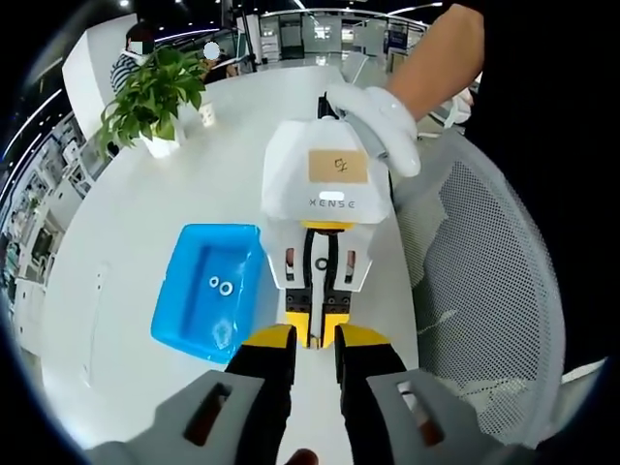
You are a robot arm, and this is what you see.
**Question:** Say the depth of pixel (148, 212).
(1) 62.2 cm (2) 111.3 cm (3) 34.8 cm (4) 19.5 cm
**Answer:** 3

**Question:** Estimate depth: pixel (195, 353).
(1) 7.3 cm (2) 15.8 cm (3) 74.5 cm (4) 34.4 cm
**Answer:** 2

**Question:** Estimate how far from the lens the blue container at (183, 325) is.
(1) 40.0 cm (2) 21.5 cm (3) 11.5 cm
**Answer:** 2

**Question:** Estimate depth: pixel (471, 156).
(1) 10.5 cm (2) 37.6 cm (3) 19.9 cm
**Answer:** 3

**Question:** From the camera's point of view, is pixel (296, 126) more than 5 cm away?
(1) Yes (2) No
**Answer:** 1

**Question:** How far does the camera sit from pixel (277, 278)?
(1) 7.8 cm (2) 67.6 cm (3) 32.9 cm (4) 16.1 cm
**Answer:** 4

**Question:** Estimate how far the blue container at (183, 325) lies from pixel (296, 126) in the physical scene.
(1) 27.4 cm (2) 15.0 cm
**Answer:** 1

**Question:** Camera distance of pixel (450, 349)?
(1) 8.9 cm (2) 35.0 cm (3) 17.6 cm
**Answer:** 3

